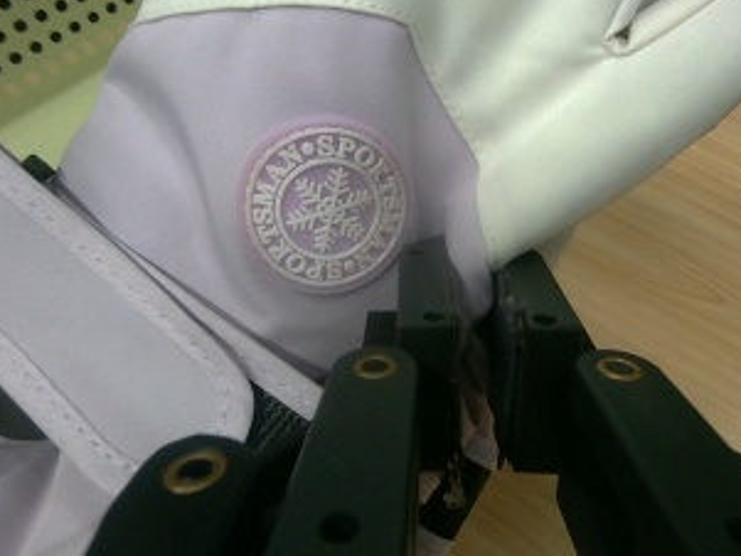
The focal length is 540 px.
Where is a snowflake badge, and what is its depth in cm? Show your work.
Pixel: (321, 190)
Edge pixels: (301, 132), (352, 286)
Apparent size = sqrt((352 - 301)**2 + (286 - 132)**2) = 162 px
True size ~ 2.6 cm
Depth = focal length * true size / apparent size = 540 * 2.6 / 162 = 8.7 cm
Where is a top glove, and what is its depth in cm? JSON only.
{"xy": [350, 109], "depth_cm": 8.4}
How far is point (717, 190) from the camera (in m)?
0.298
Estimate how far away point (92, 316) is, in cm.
8.4
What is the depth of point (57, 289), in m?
0.084
